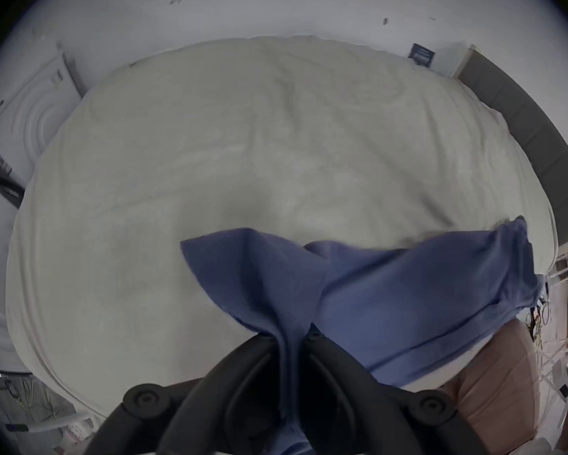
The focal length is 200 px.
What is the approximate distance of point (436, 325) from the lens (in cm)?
16.1

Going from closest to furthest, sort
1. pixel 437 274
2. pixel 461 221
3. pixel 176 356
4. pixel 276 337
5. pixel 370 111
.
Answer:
pixel 276 337, pixel 176 356, pixel 437 274, pixel 461 221, pixel 370 111

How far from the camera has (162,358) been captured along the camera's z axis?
148mm

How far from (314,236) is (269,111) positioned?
0.727ft

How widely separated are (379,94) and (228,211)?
0.421m

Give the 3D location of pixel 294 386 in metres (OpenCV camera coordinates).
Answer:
(0.004, 0.081, 0.079)

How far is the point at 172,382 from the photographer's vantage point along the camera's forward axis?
13.9 centimetres

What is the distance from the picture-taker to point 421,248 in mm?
195

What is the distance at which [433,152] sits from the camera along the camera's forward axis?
0.286m

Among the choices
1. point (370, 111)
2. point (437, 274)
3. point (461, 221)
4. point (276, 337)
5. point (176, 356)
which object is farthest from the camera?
point (370, 111)

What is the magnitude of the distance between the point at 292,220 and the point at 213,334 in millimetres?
143

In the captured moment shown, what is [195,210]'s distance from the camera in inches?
8.38

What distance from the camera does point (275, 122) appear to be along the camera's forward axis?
275mm

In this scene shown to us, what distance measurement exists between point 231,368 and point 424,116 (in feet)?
1.812

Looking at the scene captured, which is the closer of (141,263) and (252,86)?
(141,263)

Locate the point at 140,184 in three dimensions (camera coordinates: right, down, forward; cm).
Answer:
(-20.1, -6.3, 22.5)

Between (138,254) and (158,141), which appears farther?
(158,141)

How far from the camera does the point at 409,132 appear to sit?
0.300m

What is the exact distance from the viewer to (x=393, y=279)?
0.182m

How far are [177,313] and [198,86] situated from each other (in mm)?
428

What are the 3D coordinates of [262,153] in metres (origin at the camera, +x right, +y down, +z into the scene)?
(-0.029, -0.097, 0.248)

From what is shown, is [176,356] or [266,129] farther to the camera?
[266,129]

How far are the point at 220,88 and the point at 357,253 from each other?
390 mm
